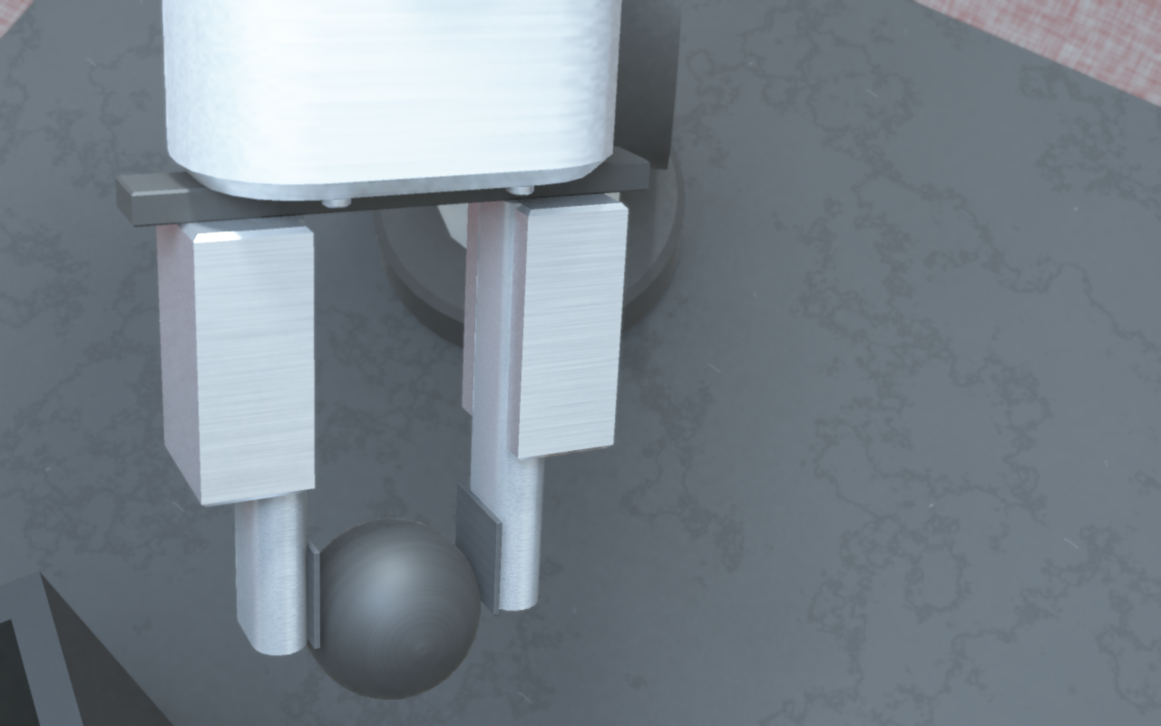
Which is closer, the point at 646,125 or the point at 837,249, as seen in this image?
the point at 646,125

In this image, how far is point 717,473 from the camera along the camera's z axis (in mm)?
730

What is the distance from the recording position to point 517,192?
0.950ft

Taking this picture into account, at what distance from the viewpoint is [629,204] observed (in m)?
0.749

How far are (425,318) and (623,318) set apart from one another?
0.090m

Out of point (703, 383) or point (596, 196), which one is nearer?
point (596, 196)

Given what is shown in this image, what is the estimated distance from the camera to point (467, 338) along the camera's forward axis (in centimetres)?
33.0

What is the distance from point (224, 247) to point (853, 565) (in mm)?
484

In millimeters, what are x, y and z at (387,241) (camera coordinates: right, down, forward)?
(-87, -54, 740)

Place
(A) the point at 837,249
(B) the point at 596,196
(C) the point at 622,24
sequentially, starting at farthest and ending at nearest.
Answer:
(A) the point at 837,249, (C) the point at 622,24, (B) the point at 596,196

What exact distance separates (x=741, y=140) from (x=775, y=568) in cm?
22.0

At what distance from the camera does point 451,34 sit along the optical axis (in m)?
0.271

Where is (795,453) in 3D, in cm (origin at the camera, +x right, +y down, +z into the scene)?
(9.6, 4.0, 73.4)

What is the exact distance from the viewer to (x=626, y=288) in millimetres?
730

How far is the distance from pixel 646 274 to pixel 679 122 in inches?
4.41

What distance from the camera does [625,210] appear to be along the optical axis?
0.306 meters

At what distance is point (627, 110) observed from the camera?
23.69 inches

